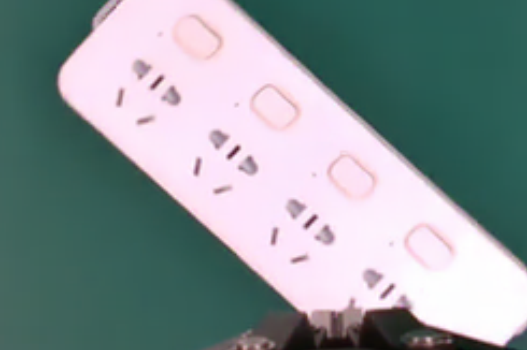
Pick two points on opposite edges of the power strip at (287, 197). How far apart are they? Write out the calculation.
True size ≈ 7.4 cm
Endpoints: (237, 253), (358, 119)
Size in pixels = √((358 - 237)² + (253 - 119)²) = 181 px
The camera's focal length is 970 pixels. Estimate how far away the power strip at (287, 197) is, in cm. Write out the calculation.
Distance from the camera = focal length · true size / size in pixels = 970 · 7.4 / 181 = 39.7 cm
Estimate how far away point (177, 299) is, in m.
0.425
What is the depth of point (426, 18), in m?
0.416
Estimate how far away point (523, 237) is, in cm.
41.9
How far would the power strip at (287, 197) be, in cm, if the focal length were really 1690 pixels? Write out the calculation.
Distance from the camera = focal length · true size / size in pixels = 1690 · 7.4 / 181 = 69.1 cm
